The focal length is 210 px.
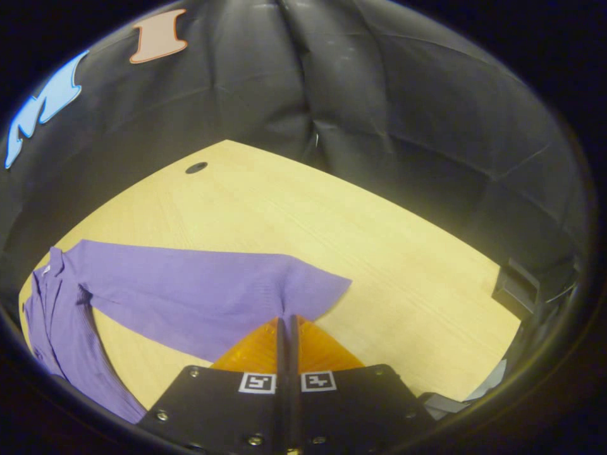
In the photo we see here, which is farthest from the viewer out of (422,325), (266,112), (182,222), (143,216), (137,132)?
(266,112)

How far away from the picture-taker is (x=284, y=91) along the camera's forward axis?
1.433 ft

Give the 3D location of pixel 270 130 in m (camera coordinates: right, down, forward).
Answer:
(-0.086, -0.312, 0.510)

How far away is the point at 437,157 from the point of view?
366 millimetres

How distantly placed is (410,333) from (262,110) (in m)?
0.598

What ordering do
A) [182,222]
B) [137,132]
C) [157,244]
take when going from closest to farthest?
[157,244], [182,222], [137,132]

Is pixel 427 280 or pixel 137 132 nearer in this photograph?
pixel 427 280

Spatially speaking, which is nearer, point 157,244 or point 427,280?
point 427,280

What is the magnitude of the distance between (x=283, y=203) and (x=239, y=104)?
0.424 meters

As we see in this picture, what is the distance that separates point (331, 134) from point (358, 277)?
0.469 metres

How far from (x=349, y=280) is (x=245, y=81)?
22.40 inches

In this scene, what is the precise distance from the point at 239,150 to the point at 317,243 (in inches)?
13.32

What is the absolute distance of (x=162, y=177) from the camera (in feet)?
1.196

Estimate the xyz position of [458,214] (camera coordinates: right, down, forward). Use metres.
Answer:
(0.390, -0.040, 0.402)

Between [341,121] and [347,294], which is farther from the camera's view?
[341,121]

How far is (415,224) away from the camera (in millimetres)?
190

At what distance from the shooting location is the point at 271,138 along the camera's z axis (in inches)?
20.76

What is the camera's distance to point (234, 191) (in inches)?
10.43

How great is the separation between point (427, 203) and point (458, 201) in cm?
8.8

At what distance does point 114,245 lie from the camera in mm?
201

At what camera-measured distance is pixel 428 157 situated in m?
0.381

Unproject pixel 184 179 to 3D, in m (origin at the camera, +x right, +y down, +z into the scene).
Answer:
(-0.221, -0.106, 0.328)

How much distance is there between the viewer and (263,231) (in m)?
0.199
